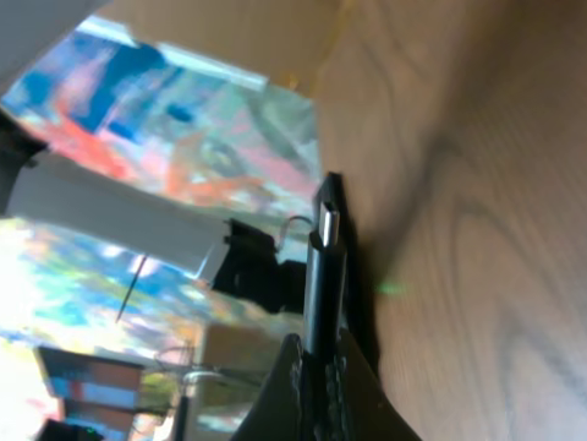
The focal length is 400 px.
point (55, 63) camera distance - 854 mm
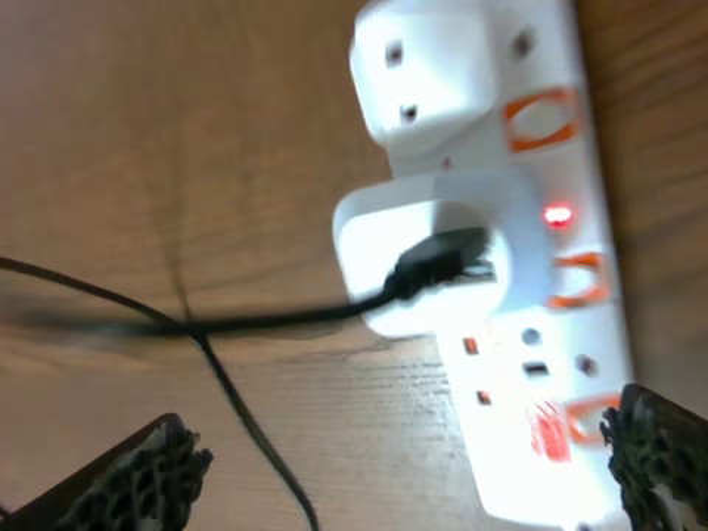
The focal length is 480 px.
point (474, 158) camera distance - 154 mm
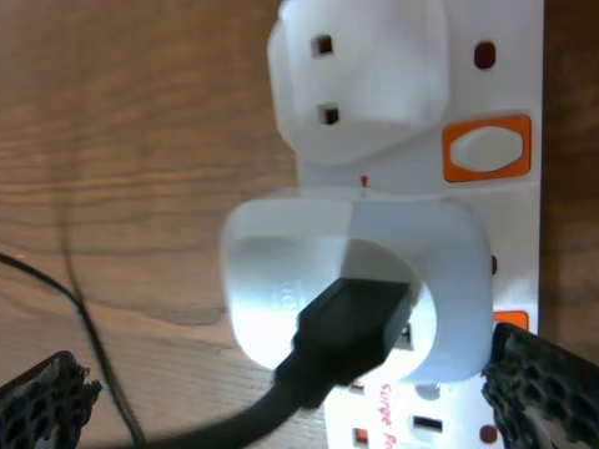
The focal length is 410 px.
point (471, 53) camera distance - 103 mm
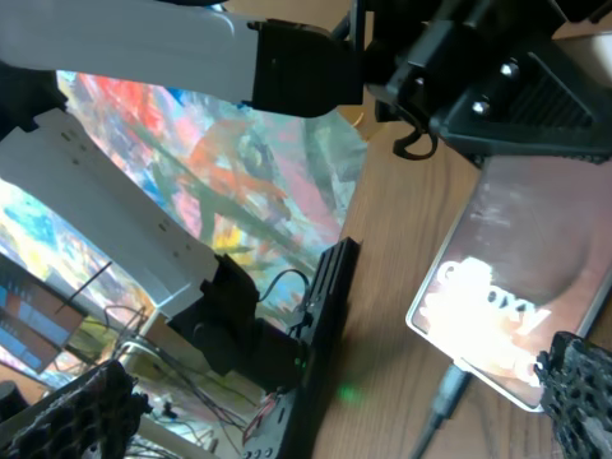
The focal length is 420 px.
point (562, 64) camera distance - 165 mm
